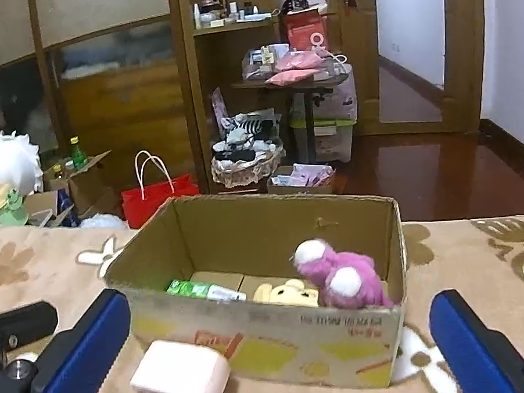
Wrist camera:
depth check: moving the white plush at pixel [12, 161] to the box at pixel [234, 243], does it go closer to the camera or farther from it?
Answer:
Closer
I need the white plush at the box at pixel [234, 243]. Do I move it left or right in the picture?
Answer:
Right
Tell me if the yellow plush toy at pixel [293, 292] is up or down from the white plush in this photo.
Answer:
Down
Would a robot that picked up the yellow plush toy at pixel [293, 292] and carried it to the pink plush toy at pixel [347, 282] need to move it farther from the camera or closer to the camera?
Answer:
Closer
